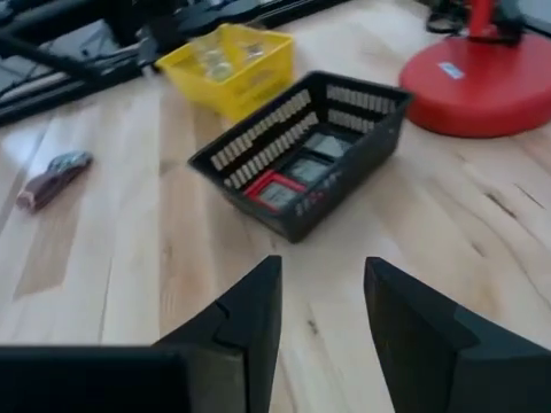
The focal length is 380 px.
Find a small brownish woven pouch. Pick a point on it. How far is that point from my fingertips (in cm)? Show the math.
Where the fingertips would meet: at (326, 273), depth ~ 10.9 cm
Small brownish woven pouch: at (53, 177), depth ~ 41.1 cm
Ahead = object depth - fingertip depth = 41.1 - 10.9 = 30.2 cm
Right of the fingertips ~ -27.3 cm
Down from the fingertips ~ -5.5 cm
Straight-line distance = sqrt(ahead**2 + right**2 + down**2) = sqrt(30.2**2 + (-27.3)**2 + (-5.5)**2) = 41.1 cm
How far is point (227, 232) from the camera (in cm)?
31.1
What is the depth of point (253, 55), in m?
0.42
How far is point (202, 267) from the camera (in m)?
0.29
